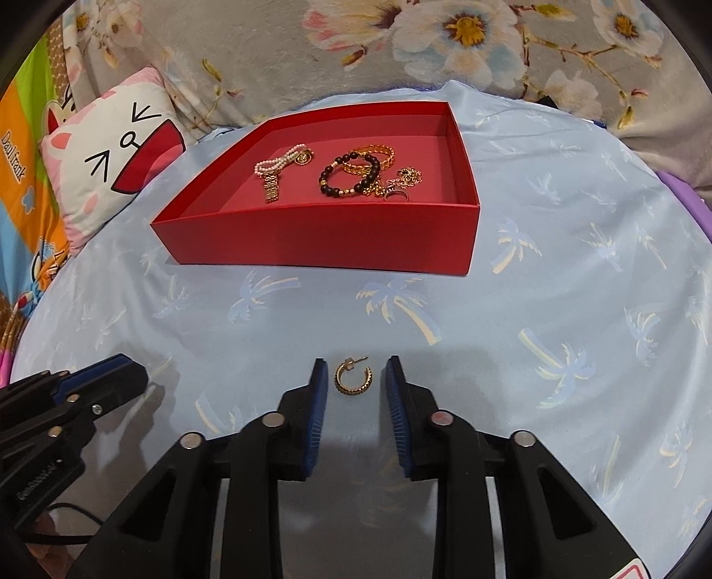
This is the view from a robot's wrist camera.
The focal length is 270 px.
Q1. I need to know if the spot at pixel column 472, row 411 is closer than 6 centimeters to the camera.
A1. no

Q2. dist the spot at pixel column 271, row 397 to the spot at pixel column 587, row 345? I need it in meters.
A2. Estimated: 0.172 meters.

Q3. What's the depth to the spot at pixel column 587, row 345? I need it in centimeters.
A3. About 11.2 centimeters from the camera.

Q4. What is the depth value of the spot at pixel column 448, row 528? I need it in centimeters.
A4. Roughly 4.1 centimeters.

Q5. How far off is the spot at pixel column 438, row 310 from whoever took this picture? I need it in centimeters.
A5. Depth: 14.5 centimeters.

